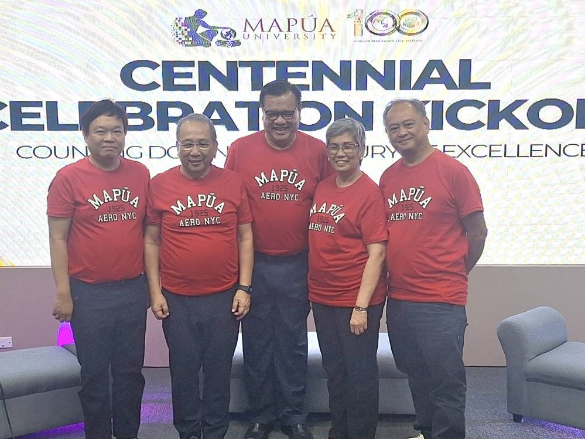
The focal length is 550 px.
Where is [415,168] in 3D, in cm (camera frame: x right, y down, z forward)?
(52, -21, 232)

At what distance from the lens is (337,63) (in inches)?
143

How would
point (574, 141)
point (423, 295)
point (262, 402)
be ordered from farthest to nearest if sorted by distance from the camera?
point (574, 141), point (262, 402), point (423, 295)

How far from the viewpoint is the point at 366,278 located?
228 cm

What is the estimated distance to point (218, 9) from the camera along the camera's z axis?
3601 mm

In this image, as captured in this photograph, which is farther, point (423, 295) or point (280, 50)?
point (280, 50)

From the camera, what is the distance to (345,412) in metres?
2.50

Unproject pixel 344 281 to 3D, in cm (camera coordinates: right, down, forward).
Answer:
(22, 26, 233)

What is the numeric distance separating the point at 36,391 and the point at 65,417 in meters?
0.20

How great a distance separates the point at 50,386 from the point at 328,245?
5.17 ft

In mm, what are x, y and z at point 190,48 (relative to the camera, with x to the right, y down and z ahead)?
(-671, -1119, 3631)

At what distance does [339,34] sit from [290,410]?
7.74ft

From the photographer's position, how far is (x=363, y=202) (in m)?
2.30

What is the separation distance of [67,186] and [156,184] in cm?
36

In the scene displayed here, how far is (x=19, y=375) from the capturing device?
105 inches

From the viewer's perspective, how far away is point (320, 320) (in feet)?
7.99

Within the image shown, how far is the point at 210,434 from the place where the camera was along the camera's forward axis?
2493mm

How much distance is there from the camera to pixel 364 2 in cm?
359

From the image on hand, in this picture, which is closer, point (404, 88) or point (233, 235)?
point (233, 235)

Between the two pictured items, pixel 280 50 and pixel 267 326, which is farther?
pixel 280 50

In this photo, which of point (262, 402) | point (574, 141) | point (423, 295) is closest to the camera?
point (423, 295)

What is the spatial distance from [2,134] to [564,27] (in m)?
3.73

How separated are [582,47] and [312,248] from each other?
246 cm
